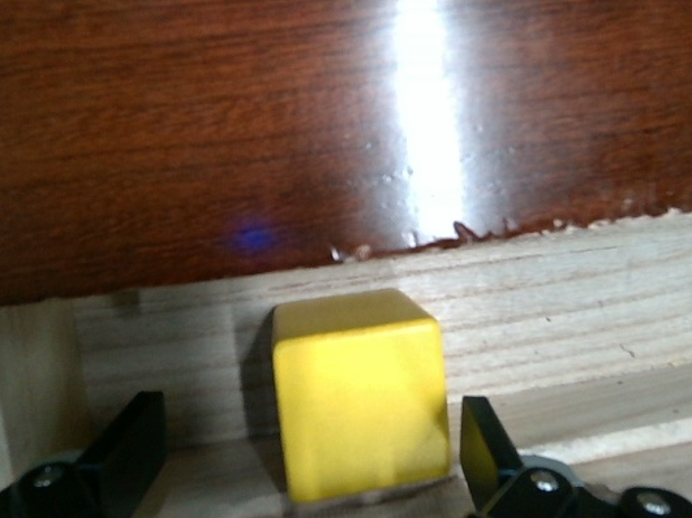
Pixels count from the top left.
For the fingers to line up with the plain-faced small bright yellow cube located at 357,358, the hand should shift 0.013 m to the right.
